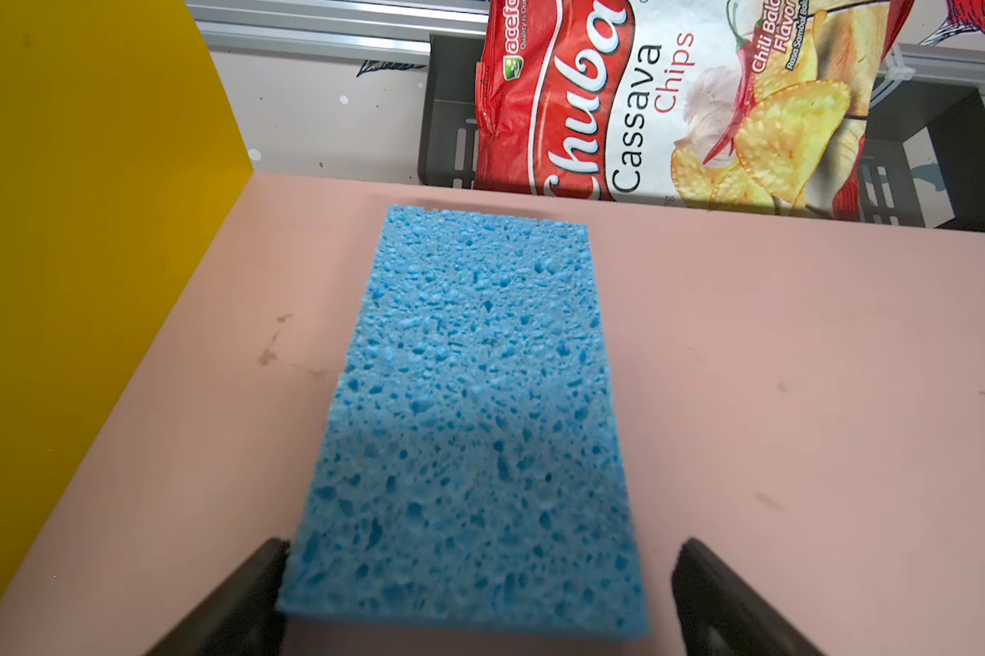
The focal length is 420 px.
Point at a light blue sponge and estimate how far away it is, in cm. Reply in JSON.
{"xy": [477, 375], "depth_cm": 11.6}
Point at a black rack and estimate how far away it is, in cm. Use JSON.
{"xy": [951, 168], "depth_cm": 31.4}
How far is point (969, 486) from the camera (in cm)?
12.7
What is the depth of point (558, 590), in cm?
8.7
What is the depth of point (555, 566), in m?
0.090
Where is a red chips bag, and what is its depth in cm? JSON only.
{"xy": [648, 84], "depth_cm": 26.4}
